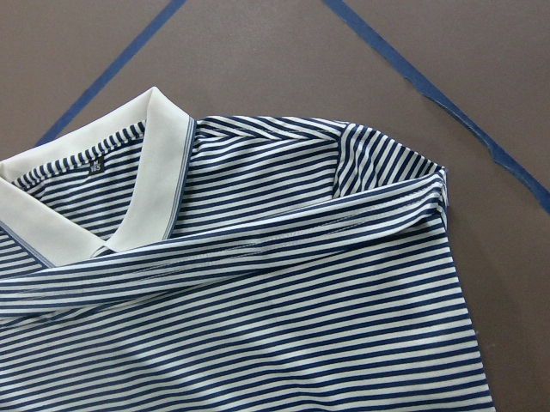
polo shirt position in the image ... 284,318
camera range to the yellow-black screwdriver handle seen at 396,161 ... Not in the image.
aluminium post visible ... No.
